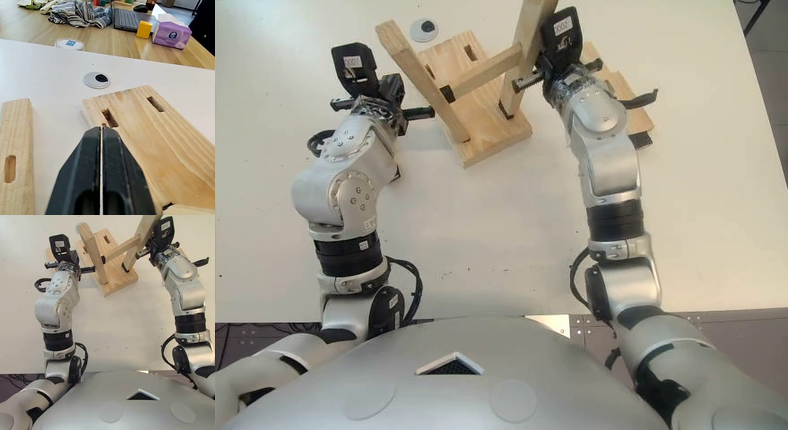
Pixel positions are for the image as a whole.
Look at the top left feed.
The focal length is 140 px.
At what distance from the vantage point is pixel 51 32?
1.581ft

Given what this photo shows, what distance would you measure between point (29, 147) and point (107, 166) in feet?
0.44

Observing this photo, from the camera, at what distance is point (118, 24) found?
61.5 centimetres

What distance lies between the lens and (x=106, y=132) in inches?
3.18

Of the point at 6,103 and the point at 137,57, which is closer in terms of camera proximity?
the point at 6,103

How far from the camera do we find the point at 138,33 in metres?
0.58

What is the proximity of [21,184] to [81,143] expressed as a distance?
0.345 ft

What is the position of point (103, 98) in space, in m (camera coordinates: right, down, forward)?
(-0.006, -0.014, 0.211)

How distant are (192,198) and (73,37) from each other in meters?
0.53

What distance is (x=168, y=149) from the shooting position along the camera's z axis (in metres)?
0.16

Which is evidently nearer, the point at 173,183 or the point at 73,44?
the point at 173,183

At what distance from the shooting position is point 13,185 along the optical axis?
0.12 metres

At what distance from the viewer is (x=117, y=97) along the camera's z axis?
8.53 inches

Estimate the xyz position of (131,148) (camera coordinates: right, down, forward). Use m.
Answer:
(0.028, 0.047, 0.154)

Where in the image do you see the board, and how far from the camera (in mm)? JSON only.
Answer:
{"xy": [161, 130], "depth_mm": 180}

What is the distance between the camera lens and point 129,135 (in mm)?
166

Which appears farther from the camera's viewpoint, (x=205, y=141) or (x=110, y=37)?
(x=110, y=37)

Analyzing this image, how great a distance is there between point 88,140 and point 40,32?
1.712 ft
